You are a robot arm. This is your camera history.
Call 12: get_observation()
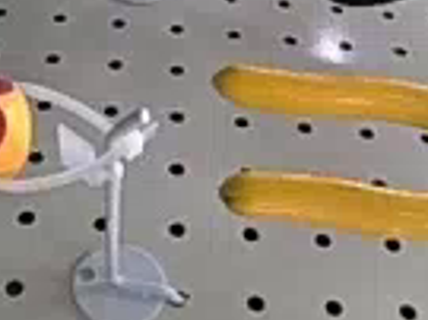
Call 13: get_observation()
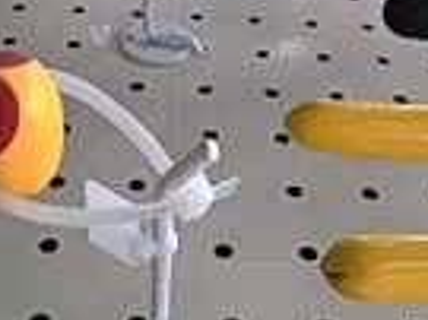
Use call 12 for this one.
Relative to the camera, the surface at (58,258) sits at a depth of 25 centimeters.
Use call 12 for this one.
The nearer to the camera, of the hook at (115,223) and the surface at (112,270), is the hook at (115,223).
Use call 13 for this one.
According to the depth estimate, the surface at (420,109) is 16 centimeters from the camera.
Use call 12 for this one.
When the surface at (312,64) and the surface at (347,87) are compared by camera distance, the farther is the surface at (312,64).
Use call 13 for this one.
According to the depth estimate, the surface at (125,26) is 33 centimeters from the camera.
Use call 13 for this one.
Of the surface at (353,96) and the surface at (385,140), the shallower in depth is the surface at (385,140).
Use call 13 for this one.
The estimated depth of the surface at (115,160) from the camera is 26 centimeters.
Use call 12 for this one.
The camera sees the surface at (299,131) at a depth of 31 centimeters.
